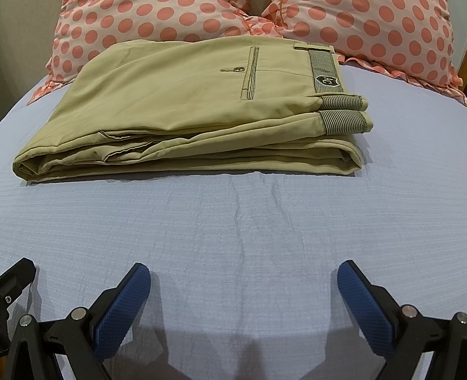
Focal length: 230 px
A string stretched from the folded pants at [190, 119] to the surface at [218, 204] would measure 5.9 centimetres.
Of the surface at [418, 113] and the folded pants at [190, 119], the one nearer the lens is the folded pants at [190, 119].
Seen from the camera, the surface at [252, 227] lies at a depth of 12.8 centimetres.
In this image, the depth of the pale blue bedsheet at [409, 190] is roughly 13.7 centimetres.
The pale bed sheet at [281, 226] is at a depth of 12.7 centimetres.
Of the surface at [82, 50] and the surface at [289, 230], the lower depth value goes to the surface at [289, 230].
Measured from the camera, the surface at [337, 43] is 27.6 centimetres away.
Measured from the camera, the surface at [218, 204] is 13.8 centimetres away.
